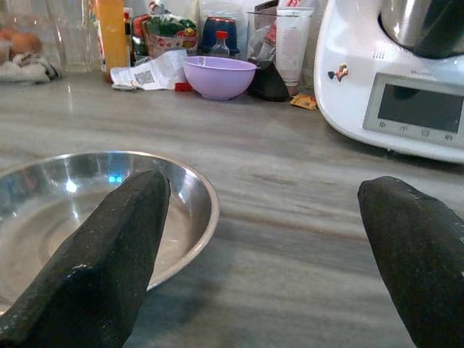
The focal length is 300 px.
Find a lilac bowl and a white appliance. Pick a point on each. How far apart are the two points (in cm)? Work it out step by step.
Lilac bowl: pixel (221, 79), depth ≈ 51.4 cm
White appliance: pixel (390, 98), depth ≈ 37.8 cm
Offset across the image ≈ 23.1 cm
Depth offset = 51.4 - 37.8 = 13.6 cm
Straight-line distance = √(offset across the image² + depth offset²) = √(23.1² + 13.6²) = 26.8 cm
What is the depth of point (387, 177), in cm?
9.5
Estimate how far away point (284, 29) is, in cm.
57.7
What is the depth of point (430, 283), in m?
0.065
